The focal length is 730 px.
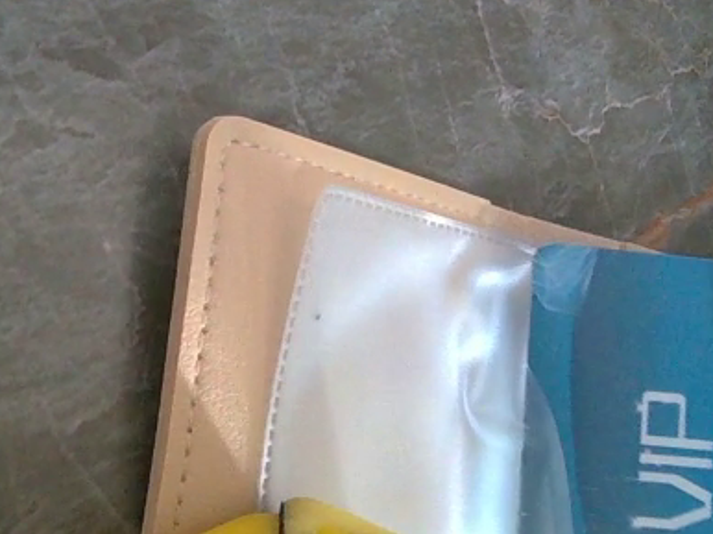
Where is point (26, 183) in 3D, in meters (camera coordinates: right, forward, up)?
(-0.039, 0.083, 0.010)

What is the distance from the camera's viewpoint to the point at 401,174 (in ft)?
0.376

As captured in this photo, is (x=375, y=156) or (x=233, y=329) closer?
(x=233, y=329)

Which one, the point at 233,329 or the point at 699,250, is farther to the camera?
the point at 699,250

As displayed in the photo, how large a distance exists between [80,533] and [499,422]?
0.066m

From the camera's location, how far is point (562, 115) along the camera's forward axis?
0.155 metres

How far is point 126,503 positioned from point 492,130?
0.093 metres

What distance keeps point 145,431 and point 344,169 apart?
0.047 meters

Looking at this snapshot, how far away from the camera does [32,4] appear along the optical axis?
8.5cm

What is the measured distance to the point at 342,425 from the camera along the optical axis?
0.103 metres

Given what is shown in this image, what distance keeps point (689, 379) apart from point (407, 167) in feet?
0.181

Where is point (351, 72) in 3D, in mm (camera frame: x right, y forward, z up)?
(-1, 118, 31)

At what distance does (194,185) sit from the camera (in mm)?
94

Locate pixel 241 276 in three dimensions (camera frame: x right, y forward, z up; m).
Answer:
(-0.015, 0.095, -0.001)

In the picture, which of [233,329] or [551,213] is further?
[551,213]

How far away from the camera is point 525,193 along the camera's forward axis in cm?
14.4

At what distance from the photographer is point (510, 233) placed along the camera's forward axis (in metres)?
0.128

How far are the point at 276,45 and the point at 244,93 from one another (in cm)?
1.0

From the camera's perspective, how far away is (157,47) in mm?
96

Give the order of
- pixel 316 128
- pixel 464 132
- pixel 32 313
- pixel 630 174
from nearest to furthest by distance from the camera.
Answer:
1. pixel 32 313
2. pixel 316 128
3. pixel 464 132
4. pixel 630 174

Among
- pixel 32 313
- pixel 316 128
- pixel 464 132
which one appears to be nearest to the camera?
pixel 32 313

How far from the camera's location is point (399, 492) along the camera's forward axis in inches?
4.24

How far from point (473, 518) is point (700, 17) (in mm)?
153
